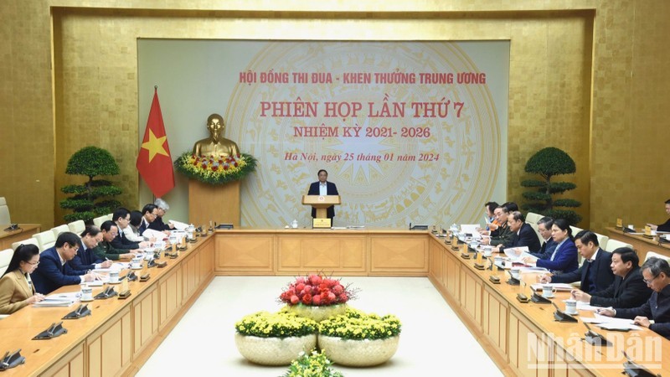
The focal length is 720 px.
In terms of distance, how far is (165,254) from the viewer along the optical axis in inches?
310

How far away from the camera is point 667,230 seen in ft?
32.7

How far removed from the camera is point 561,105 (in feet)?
41.7

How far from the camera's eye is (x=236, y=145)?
493 inches

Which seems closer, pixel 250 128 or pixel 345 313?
pixel 345 313

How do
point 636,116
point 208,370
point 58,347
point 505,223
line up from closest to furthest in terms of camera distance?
point 58,347 → point 208,370 → point 505,223 → point 636,116

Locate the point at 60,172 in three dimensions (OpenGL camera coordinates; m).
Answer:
(-4.82, 0.29, -12.64)

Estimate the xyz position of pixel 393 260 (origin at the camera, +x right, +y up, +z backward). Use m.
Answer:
(0.85, -1.05, -10.54)

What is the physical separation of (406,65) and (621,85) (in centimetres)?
370

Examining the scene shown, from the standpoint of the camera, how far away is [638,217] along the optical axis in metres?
12.5

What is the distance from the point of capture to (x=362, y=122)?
508 inches

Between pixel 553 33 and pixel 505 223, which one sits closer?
pixel 505 223

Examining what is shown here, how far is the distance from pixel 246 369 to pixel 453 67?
8327 millimetres

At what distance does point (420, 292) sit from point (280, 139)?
15.4 feet

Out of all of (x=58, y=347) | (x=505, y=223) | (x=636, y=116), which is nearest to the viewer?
(x=58, y=347)

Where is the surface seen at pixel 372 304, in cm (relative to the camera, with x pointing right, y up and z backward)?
(45, -139, -864)

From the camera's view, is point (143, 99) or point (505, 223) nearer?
point (505, 223)

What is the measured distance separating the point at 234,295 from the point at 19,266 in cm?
405

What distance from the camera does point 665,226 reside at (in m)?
10.1

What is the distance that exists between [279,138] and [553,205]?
4.90 m

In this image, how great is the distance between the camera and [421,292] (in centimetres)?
938

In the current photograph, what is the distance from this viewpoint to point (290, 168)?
12.9 m

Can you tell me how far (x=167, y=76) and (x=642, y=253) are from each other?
826 centimetres
